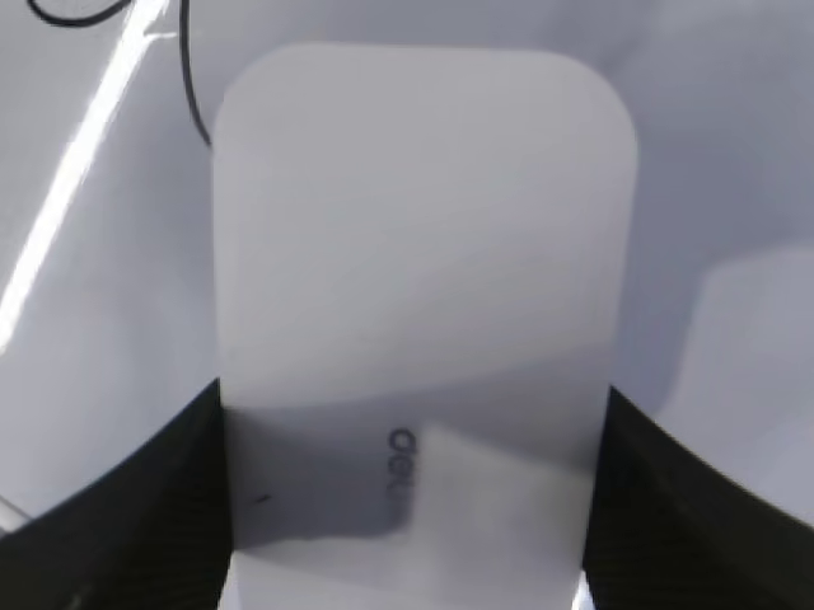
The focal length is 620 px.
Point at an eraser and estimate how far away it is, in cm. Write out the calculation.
Position in the image: (420, 254)
Endpoints: (218, 326), (614, 326)
Size in the image = 614 - 218 = 396 px
Real size: about 6.2 cm
Depth = focal length * real size / size in the image = 620 * 6.2 / 396 = 9.7 cm
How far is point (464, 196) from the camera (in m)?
0.09
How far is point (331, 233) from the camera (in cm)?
9.4
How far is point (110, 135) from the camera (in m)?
0.19
